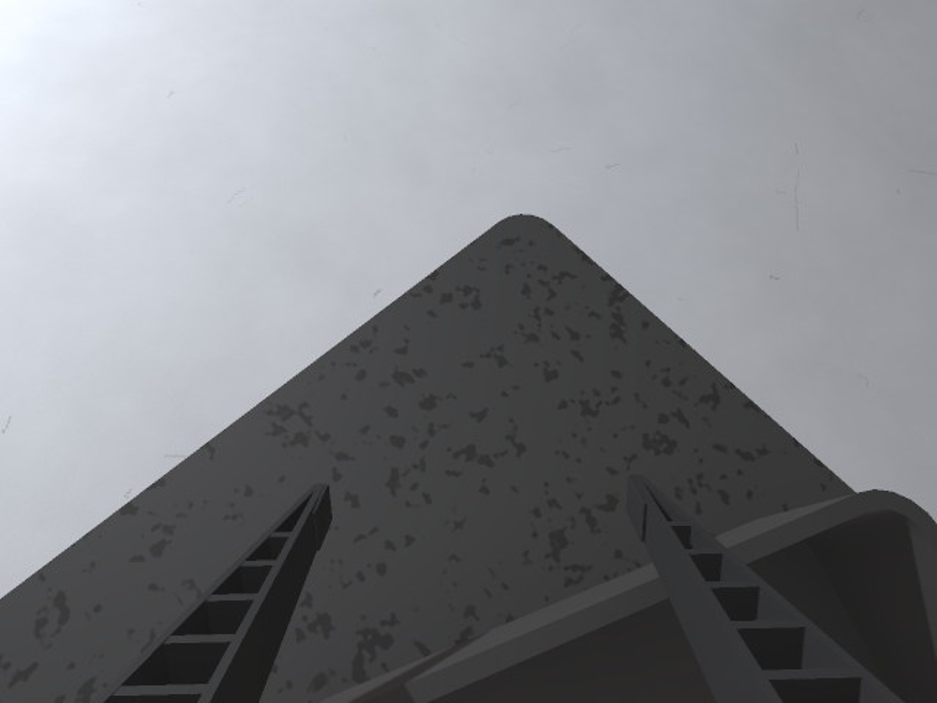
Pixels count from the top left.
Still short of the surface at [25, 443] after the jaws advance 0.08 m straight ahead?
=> no
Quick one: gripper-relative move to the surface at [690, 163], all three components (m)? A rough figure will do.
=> 0.10 to the right, 0.10 up and 0.14 forward
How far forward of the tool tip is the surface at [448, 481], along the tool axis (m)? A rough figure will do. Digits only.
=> 0.03
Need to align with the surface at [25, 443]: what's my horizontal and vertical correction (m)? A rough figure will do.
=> 0.16 to the left and 0.00 up
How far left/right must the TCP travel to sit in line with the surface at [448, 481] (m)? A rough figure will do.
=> 0.01 to the left
